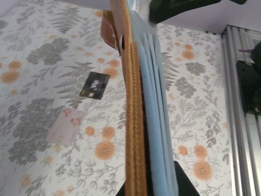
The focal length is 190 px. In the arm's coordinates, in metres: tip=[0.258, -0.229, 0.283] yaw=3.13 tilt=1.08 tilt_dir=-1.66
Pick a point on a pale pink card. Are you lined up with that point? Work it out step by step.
Pale pink card: at (66, 126)
Going straight down, the gripper lands at: (158, 171)
Offset right in the image ≈ -0.161 m
Offset up in the image ≈ 0.167 m
Image right, in the arm's axes = (cos(yaw), sin(yaw)) = (cos(3.13), sin(3.13)) = (-1.000, 0.012)
Image up, in the arm's axes = (-sin(yaw), cos(yaw)) = (-0.012, -1.000)
Move = offset right × image right + offset up × image up = -0.161 × (-1.000, 0.012) + 0.167 × (-0.012, -1.000) = (0.159, -0.169) m
New position = tip + move = (0.258, -0.229) + (0.159, -0.169) = (0.417, -0.398) m
Length of the move = √(0.159² + (-0.169)²) = 0.232 m
Lined up (within 0.02 m)? 0.232 ≥ 0.02, so no
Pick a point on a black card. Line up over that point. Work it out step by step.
Black card: at (94, 86)
Going straight down, the gripper lands at: (158, 171)
Offset right in the image ≈ -0.123 m
Offset up in the image ≈ 0.287 m
Image right, in the arm's axes = (cos(yaw), sin(yaw)) = (cos(3.13), sin(3.13)) = (-1.000, 0.012)
Image up, in the arm's axes = (-sin(yaw), cos(yaw)) = (-0.012, -1.000)
Move = offset right × image right + offset up × image up = -0.123 × (-1.000, 0.012) + 0.287 × (-0.012, -1.000) = (0.120, -0.288) m
New position = tip + move = (0.258, -0.229) + (0.120, -0.288) = (0.378, -0.517) m
Length of the move = √(0.120² + (-0.288)²) = 0.312 m
Already lined up (within 0.02 m)? 0.312 ≥ 0.02, so no
